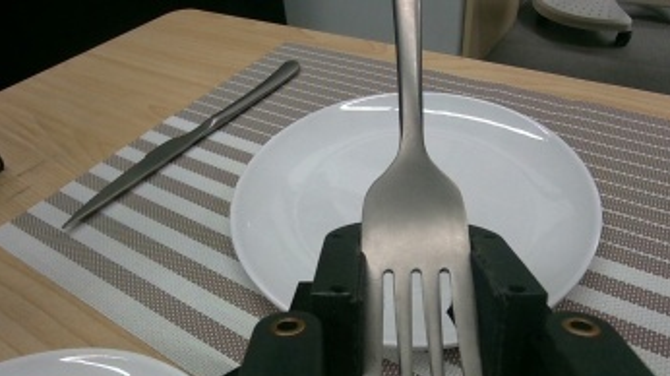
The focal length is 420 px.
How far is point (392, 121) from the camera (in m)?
0.296
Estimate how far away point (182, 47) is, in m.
0.434
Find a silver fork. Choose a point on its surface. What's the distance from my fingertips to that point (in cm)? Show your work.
Where the fingertips would meet: pixel (407, 256), depth ≈ 11.2 cm
Silver fork: pixel (413, 214), depth ≈ 10.3 cm
Forward = object depth − fingertip depth = 10.3 − 11.2 = -0.9 cm
Right of the fingertips ≈ 0.1 cm
Down from the fingertips ≈ -1.1 cm
Distance = √(forward² + right² + down²) = √((-0.9)² + 0.1² + (-1.1)²) = 1.4 cm
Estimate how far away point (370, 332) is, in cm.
8.6
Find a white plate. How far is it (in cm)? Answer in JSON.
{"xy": [519, 173], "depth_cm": 25.4}
